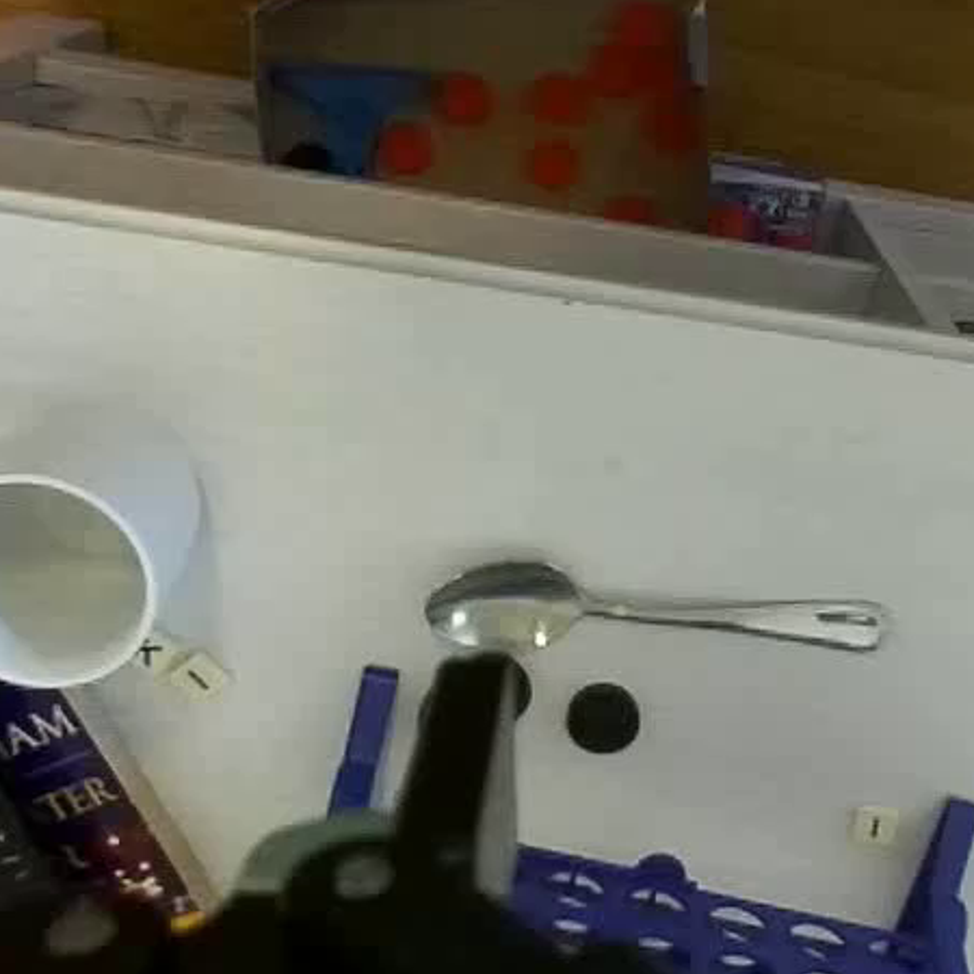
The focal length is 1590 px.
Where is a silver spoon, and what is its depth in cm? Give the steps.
Position in the image: (509, 607)
Endpoints: (425, 608), (884, 608)
Size in the image = 884 - 425 = 459 px
Actual size ≈ 19.1 cm
Distance = focal length * actual size / size in the image = 1590 * 19.1 / 459 = 66.2 cm
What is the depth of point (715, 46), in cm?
116.3
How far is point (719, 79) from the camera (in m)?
1.173
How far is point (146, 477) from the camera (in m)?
0.581
